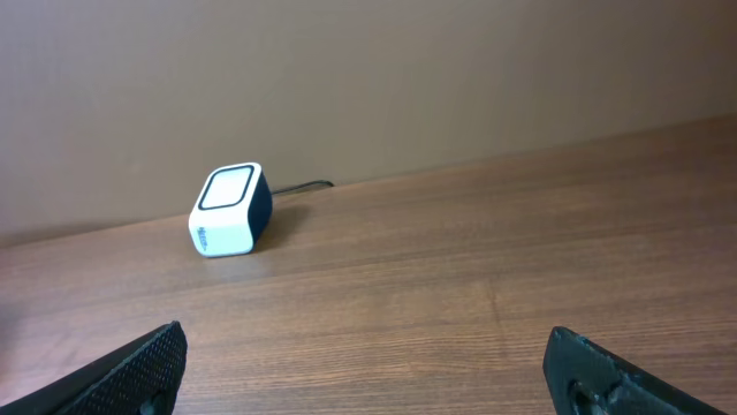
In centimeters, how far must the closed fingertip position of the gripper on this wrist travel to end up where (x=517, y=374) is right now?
22.1

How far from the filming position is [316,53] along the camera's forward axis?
53.5cm

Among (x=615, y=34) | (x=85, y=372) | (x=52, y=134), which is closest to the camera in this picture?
(x=85, y=372)

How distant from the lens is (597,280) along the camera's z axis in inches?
12.80

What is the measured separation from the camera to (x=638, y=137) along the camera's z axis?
0.544m

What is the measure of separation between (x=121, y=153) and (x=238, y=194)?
281 mm

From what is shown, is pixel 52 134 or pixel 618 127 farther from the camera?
pixel 52 134

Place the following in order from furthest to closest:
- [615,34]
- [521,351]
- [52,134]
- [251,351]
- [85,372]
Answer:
[52,134] > [615,34] > [251,351] > [521,351] > [85,372]

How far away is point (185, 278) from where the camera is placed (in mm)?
483

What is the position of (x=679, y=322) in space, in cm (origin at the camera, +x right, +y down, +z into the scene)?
(23.3, 8.6, 27.3)

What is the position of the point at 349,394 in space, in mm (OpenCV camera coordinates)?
(-12, 143, 282)

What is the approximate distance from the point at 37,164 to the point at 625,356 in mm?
872

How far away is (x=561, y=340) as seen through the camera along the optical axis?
8.7cm

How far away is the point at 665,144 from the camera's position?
0.509 metres

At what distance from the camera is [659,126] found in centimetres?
55.4

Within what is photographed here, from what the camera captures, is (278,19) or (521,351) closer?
(521,351)

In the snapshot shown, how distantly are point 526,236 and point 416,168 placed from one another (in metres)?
0.250

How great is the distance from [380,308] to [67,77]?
60.1 cm

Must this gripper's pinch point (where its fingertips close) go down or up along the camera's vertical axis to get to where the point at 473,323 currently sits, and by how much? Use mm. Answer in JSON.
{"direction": "down", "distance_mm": 64}

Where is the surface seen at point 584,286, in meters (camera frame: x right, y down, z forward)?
(0.191, 0.070, 0.323)

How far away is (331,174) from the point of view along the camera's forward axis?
0.628 meters

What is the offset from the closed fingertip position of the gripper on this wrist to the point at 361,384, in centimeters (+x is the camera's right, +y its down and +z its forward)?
(-0.3, 10.3, 19.3)

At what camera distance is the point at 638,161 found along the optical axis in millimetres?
485

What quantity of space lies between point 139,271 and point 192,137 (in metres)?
0.224

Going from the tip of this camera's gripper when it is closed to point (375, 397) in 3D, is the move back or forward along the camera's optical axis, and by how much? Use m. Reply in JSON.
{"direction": "forward", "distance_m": 0.180}

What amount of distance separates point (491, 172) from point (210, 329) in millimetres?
425
